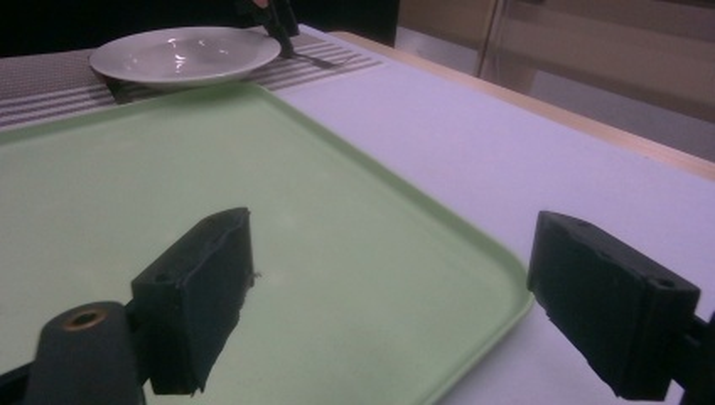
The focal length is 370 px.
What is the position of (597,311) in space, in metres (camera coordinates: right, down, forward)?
(0.051, 0.023, 0.078)

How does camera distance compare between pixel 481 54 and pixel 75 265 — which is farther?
pixel 481 54

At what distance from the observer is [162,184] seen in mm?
290

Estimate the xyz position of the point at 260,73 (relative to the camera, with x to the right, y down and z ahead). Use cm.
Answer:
(-12.7, -17.0, 48.2)

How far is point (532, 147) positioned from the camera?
369 mm

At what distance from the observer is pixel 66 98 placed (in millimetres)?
400

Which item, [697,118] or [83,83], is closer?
[83,83]

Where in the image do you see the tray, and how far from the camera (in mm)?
(167, 169), 305 mm

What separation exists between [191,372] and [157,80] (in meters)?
0.394

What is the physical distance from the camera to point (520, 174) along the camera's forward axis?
0.332m

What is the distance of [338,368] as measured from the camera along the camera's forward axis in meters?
0.186

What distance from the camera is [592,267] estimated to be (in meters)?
0.079

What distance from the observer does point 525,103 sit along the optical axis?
0.470 meters

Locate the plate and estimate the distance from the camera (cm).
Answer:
[186,53], 49.1 cm

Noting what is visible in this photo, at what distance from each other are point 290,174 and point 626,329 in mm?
265

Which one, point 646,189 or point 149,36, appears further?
point 149,36

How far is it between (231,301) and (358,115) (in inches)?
13.55

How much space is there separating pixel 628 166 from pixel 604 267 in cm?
35.1

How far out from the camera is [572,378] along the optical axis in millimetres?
188
